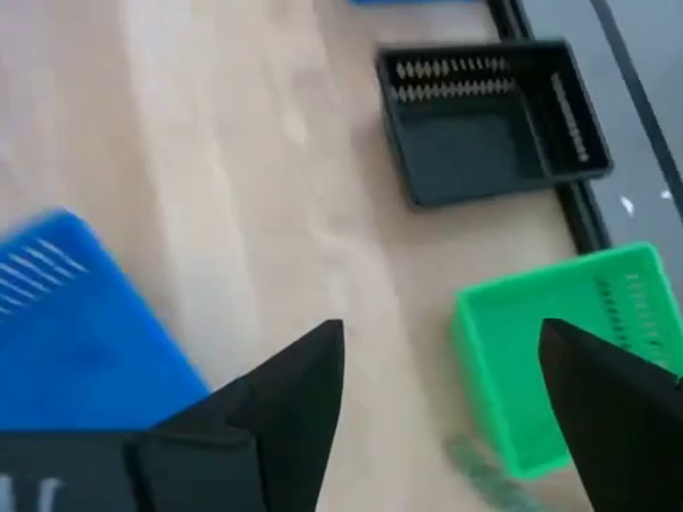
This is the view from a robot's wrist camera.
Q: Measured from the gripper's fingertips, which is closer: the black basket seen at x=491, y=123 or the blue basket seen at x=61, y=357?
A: The blue basket
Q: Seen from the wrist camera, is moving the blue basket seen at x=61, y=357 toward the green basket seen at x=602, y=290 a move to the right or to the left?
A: Right
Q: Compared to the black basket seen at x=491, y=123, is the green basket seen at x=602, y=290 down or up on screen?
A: Down
